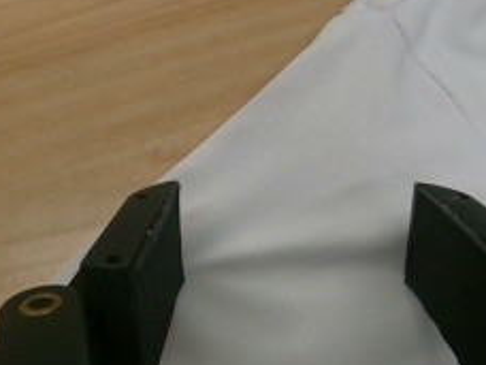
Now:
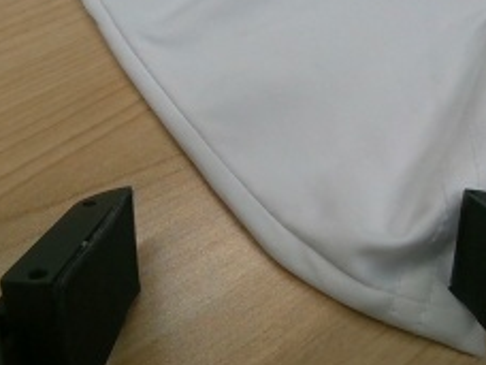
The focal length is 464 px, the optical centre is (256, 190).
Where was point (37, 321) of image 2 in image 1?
on the gripper
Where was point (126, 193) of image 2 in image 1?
on the gripper
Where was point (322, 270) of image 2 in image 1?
moved
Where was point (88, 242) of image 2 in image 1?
on the gripper
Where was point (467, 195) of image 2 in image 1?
on the gripper
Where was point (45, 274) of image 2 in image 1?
on the gripper
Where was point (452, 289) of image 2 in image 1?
on the gripper
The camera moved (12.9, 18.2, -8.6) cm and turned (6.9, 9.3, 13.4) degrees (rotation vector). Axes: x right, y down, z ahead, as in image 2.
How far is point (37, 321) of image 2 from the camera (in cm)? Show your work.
Same point in image 1: it moves with the camera, so can't triangulate
Depth ≈ 6.3 cm
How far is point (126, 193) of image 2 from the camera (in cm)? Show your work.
Same point in image 1: it moves with the camera, so can't triangulate
Depth ≈ 8.8 cm
